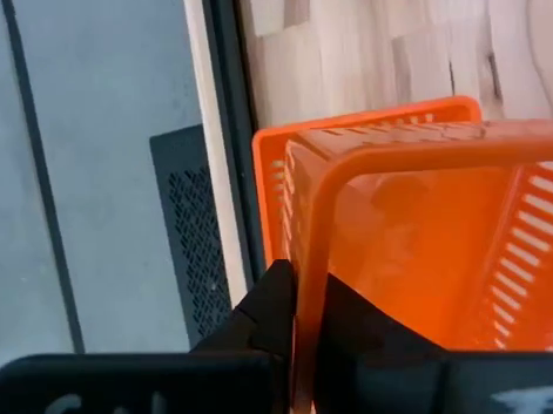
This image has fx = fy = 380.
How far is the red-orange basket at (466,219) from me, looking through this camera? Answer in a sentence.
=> The red-orange basket at (466,219) is at a depth of 16.4 cm.
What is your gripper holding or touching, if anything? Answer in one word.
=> Basket
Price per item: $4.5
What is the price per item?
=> $4.5 per item
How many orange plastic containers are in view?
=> Two containers
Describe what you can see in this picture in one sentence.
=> A black gripper is at the rim of an orange plastic basket, with another orange basket beneath it on a wood-patterned surface beside a grey area with a dark perforated panel.
